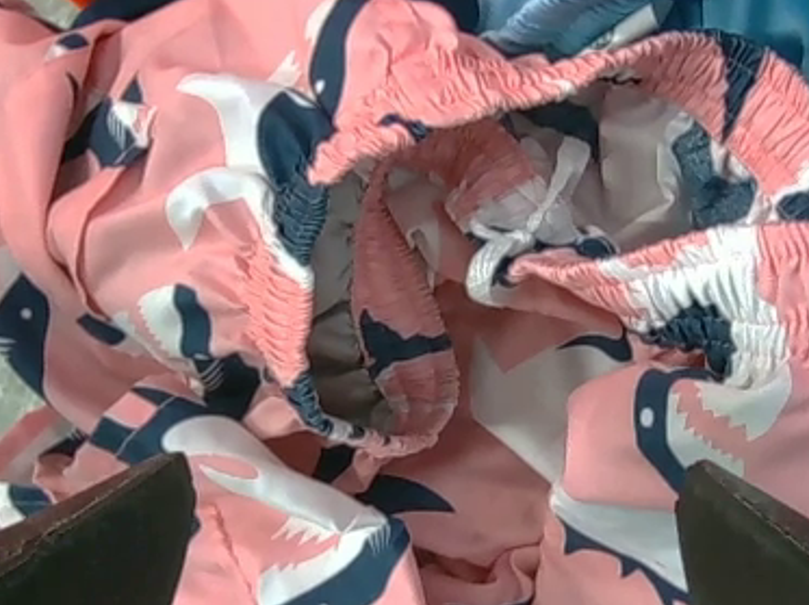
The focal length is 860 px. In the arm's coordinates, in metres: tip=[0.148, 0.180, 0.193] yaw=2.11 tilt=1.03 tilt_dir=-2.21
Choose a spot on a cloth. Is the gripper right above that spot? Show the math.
Cloth: at (638, 261)
Spot straight below the gripper: (592, 462)
Gap right in the picture ≈ 0.017 m
Gap up in the picture ≈ 0.046 m
Picture right, in the arm's axes = (cos(yaw), sin(yaw)) = (cos(2.11), sin(2.11)) = (-0.513, 0.858)
Picture up, in the arm's axes = (-sin(yaw), cos(yaw)) = (-0.858, -0.513)
Move = gap right * picture right + gap up * picture up = 0.017 * (-0.513, 0.858) + 0.046 * (-0.858, -0.513) = (-0.048, -0.009) m
New position = tip + move = (0.148, 0.180) + (-0.048, -0.009) = (0.100, 0.171) m
Length of the move = sqrt((-0.048)^2 + (-0.009)^2) = 0.049 m
Lined up (within 0.02 m)? 0.049 >= 0.02, so no
